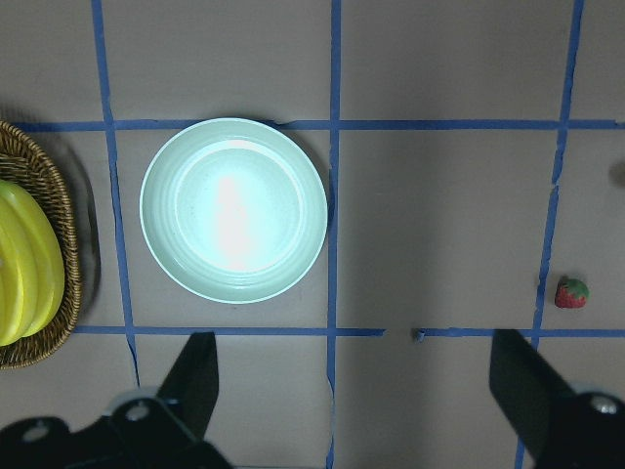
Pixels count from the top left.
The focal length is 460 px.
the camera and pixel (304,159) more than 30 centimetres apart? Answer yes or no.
Yes.

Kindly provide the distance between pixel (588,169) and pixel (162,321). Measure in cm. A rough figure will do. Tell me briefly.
Looks like 50 centimetres.

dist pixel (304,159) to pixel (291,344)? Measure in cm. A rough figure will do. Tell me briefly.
My estimate is 22 centimetres.

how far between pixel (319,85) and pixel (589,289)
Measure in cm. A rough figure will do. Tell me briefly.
38 centimetres

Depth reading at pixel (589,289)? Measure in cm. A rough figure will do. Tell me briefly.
I'd estimate 52 centimetres.

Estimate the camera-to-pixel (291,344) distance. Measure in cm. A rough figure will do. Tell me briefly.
The depth is 54 centimetres.

